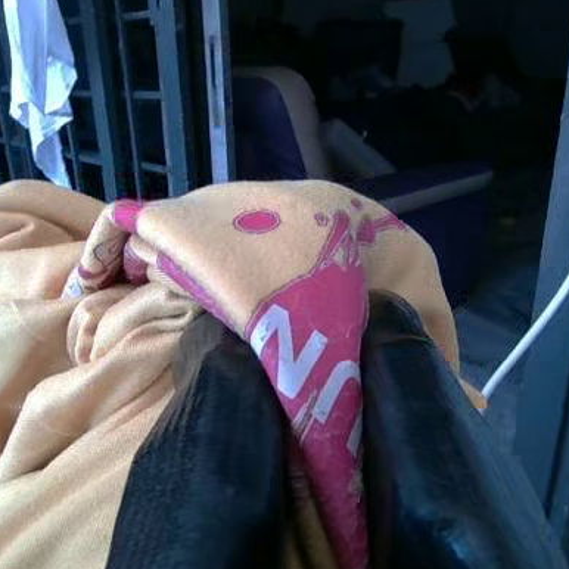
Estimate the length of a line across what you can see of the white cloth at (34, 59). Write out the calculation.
Real size ≈ 10.5 cm
Opposite edges: (12, 64), (71, 51)
Apparent size = sqrt((71 - 12)^2 + (64 - 51)^2) = 60 px
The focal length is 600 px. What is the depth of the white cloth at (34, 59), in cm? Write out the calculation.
Distance from the camera = focal length * real size / apparent size = 600 * 10.5 / 60 = 105.0 cm
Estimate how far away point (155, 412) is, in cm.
9.8
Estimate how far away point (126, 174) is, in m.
1.17
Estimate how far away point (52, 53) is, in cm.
107.0
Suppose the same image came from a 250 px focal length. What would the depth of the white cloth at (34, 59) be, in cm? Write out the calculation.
Distance from the camera = focal length * real size / apparent size = 250 * 10.5 / 60 = 43.8 cm
